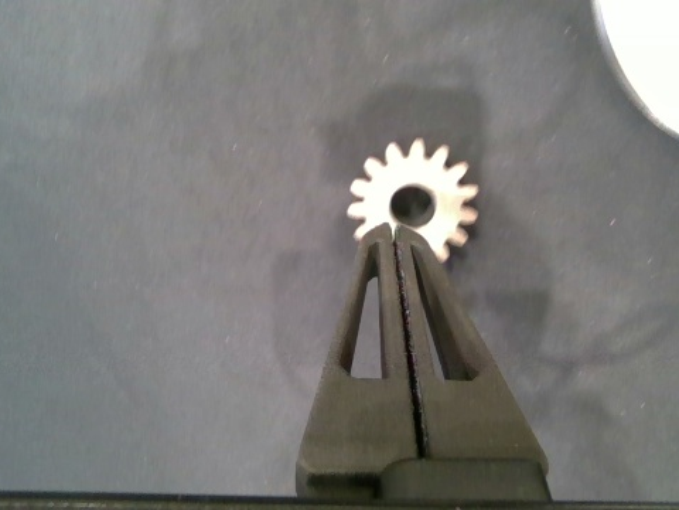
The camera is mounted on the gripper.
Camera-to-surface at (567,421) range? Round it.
19 centimetres
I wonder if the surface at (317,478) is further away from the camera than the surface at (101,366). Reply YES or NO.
NO
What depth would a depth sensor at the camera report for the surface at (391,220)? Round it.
17 centimetres
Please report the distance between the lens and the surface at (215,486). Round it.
22 centimetres
